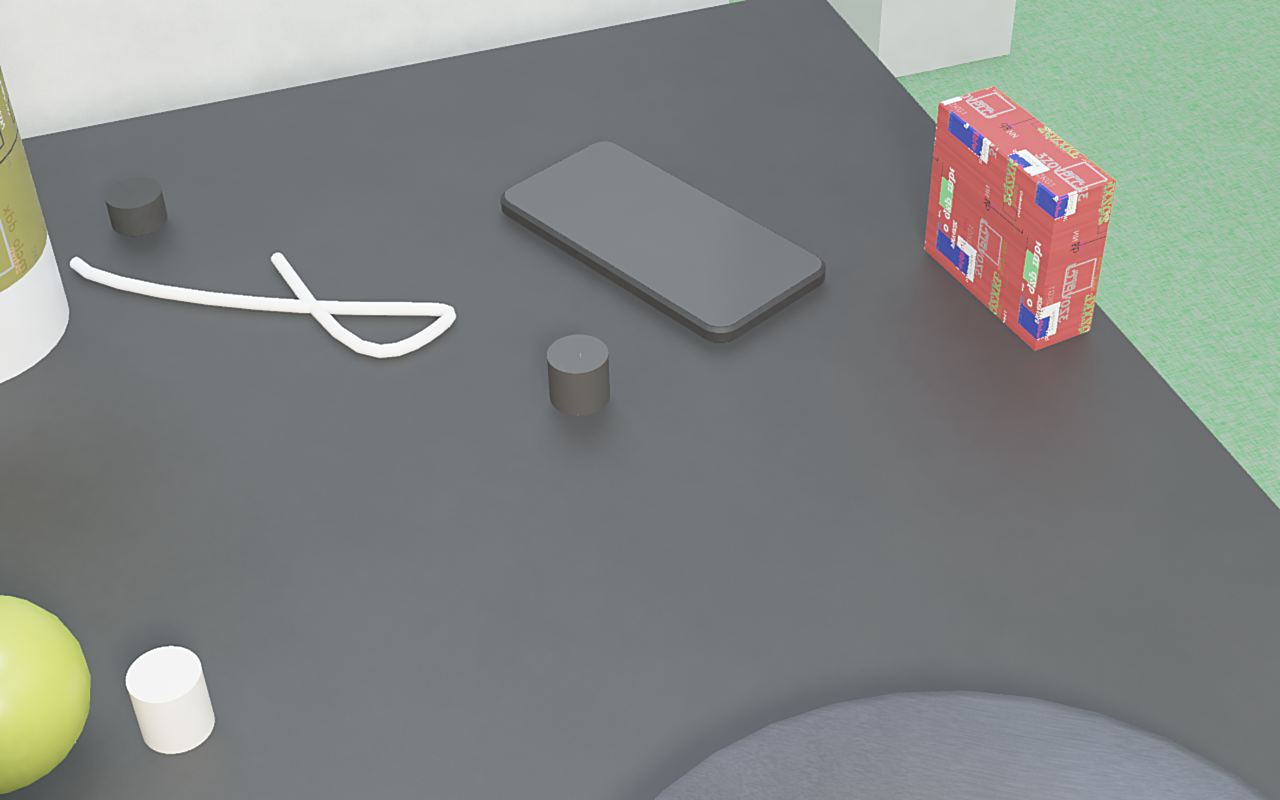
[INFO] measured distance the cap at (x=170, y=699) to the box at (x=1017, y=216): 15in
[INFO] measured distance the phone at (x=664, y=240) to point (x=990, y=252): 6in
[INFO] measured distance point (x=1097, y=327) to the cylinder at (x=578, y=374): 9in
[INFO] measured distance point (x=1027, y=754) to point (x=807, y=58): 18in
